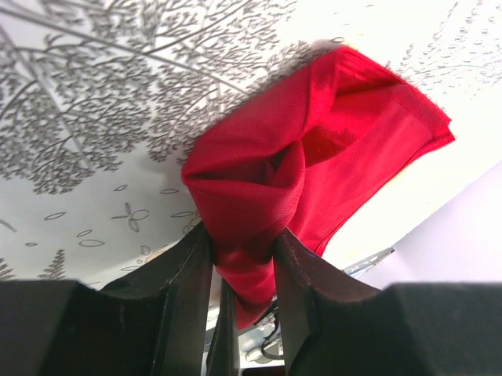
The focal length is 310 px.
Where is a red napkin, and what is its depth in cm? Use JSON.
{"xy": [295, 160], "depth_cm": 11.6}
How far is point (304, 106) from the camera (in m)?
0.10
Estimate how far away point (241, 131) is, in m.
0.10
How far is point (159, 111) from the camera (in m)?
0.09
